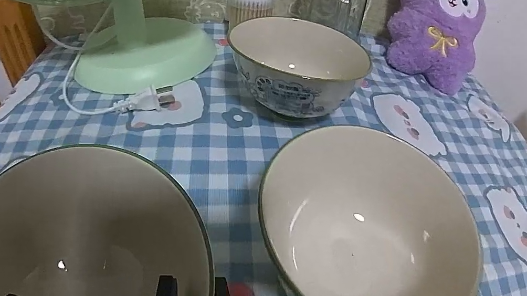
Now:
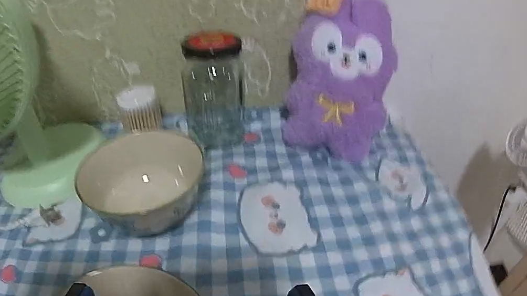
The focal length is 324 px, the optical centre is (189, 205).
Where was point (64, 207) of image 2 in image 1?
[176, 92]
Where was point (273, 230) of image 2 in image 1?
[412, 134]
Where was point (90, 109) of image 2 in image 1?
[179, 7]
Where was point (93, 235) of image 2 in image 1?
[228, 120]
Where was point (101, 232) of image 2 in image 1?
[237, 117]
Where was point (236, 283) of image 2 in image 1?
hidden
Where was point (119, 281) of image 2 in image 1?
[344, 142]
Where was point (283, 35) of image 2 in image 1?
out of view
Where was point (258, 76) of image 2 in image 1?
hidden
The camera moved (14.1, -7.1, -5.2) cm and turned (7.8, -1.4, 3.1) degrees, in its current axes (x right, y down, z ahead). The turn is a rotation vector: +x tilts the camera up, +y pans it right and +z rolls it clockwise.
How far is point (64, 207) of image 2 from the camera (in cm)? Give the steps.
Match in image 1: (176, 92)
Lens distortion: too large to triangulate
Depth by eye ≈ 37.1 cm
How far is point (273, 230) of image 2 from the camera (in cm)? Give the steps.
Match in image 1: (412, 134)
Lens distortion: too large to triangulate
Depth by eye ≈ 31.7 cm
